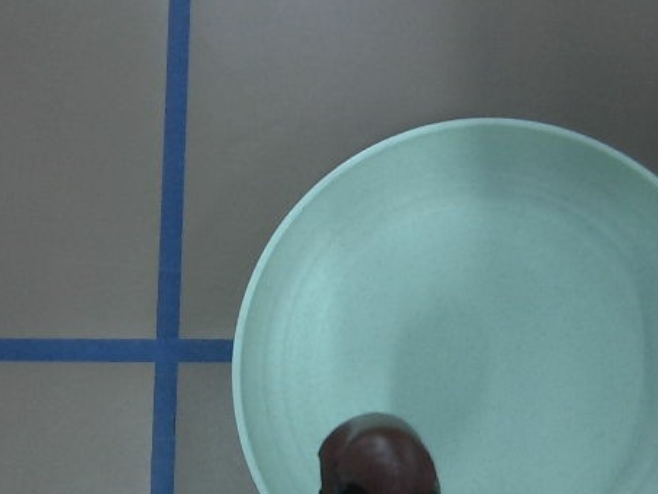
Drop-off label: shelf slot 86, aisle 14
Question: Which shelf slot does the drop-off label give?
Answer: The label gives shelf slot 86.

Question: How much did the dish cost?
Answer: The photo doesn't show what the dish cost, so I can't tell.

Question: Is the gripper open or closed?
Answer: I can't tell whether the gripper is open or closed, because its jaws aren't clearly visible.

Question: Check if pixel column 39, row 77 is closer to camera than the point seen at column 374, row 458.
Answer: No.

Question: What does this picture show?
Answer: A pale green round dish sits on a grey-brown surface marked with crossing strips of blue tape, with a dark reddish-brown rounded object at the bottom edge.

